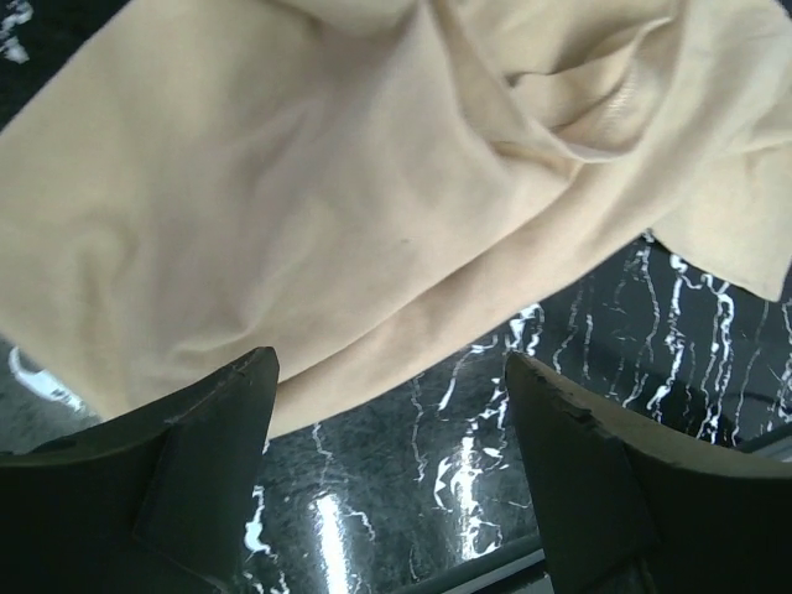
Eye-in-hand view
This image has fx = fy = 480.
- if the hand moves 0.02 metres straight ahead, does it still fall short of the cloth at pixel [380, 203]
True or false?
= True
